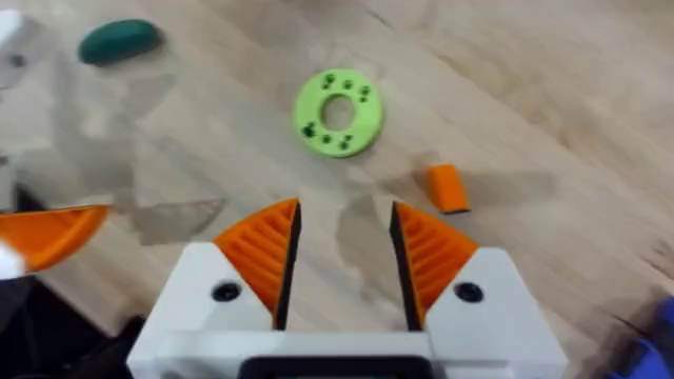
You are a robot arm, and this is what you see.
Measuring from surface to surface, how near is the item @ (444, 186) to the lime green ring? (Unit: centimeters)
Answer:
6.2
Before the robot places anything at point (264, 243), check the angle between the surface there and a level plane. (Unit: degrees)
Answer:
63
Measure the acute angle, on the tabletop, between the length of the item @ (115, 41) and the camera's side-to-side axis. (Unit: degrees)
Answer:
18
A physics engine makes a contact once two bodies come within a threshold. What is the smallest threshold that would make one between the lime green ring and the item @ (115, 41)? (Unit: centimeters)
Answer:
16.9
